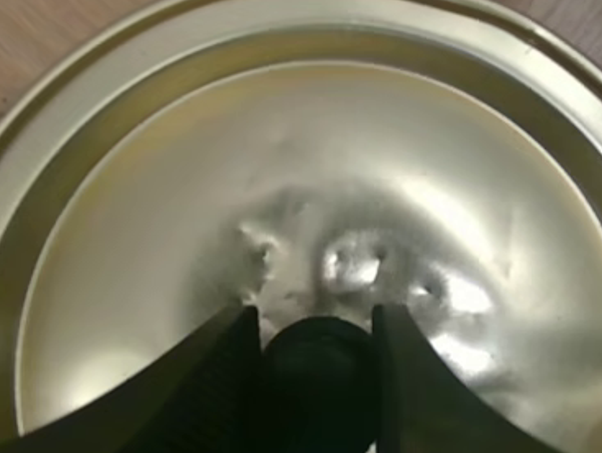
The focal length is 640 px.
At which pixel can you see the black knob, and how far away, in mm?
(315, 402), 120 mm

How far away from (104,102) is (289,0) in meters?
0.046

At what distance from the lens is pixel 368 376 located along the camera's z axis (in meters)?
0.118

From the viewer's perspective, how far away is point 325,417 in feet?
0.390

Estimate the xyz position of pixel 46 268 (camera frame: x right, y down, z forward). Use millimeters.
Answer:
(-56, 9, 151)

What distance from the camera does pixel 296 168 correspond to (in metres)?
0.144

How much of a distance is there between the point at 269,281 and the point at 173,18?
61 millimetres

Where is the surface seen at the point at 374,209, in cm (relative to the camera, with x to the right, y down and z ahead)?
(1.7, -0.4, 14.2)

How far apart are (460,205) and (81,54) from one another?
88 millimetres

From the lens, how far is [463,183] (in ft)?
0.455

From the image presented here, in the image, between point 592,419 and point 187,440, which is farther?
point 592,419

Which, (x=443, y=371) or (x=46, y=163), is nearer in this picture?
(x=443, y=371)

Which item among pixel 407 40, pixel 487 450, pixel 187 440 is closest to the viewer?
pixel 487 450

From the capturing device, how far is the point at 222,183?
0.146 meters

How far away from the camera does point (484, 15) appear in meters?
0.129

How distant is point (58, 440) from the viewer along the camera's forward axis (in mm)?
79

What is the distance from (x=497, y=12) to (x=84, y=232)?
0.337 ft

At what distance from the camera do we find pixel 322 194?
0.143 meters
